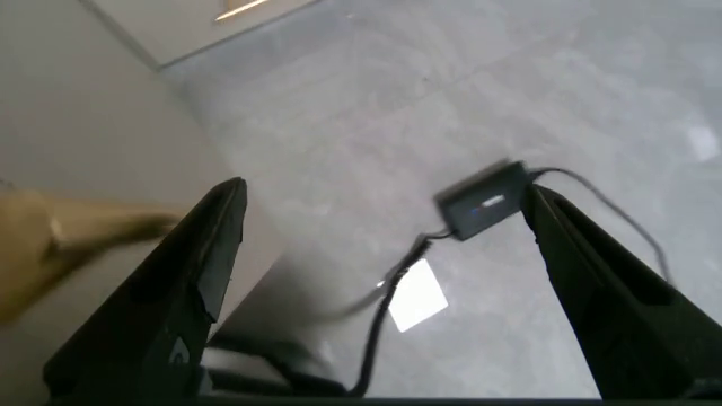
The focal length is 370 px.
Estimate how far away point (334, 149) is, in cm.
80.0
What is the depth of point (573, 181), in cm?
89.1
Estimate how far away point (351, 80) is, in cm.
80.4
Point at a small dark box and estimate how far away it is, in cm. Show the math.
Location: (480, 201)
Endpoints: (444, 220), (528, 177)
Span in pixels = sqrt((528 - 444)**2 + (220 - 177)**2) = 94 px
True span ~ 22.7 cm
Depth = focal length * true span / span in pixels = 370 * 22.7 / 94 = 89.4 cm
